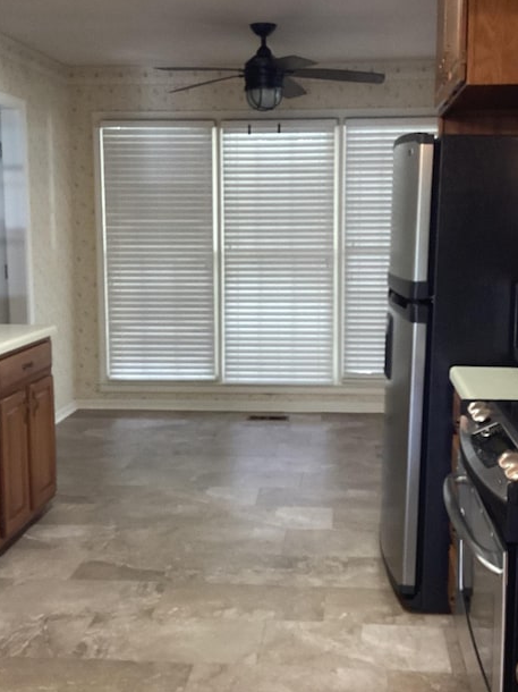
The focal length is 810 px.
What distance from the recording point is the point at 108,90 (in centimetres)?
602

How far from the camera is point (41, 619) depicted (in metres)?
3.02

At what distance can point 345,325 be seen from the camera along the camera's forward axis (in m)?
6.05

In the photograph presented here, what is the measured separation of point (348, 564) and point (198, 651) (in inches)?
35.4

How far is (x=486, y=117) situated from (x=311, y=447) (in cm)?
254

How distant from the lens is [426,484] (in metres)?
2.95

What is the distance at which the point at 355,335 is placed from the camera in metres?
6.05

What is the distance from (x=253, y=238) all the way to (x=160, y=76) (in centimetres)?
136

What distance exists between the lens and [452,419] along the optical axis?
9.52 feet

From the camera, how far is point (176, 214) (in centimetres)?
605

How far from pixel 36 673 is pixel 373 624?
116 cm

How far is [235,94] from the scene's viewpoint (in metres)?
5.90

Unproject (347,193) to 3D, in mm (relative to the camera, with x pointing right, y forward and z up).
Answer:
(645, 5900, 1111)

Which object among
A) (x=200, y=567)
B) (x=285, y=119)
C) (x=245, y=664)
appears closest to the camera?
(x=245, y=664)

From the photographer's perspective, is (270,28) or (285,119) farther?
(285,119)

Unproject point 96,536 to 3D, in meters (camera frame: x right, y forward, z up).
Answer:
(-0.75, 3.81, -0.88)

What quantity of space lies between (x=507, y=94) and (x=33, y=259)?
351 cm

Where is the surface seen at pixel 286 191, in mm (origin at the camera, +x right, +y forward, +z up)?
(200, 5949, 1135)

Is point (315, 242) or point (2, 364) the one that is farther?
point (315, 242)

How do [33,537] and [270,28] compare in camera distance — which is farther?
[270,28]

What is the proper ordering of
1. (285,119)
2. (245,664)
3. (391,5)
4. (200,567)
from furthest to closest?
(285,119) > (391,5) > (200,567) > (245,664)

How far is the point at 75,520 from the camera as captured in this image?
13.2 feet

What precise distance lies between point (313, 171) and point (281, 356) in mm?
1387
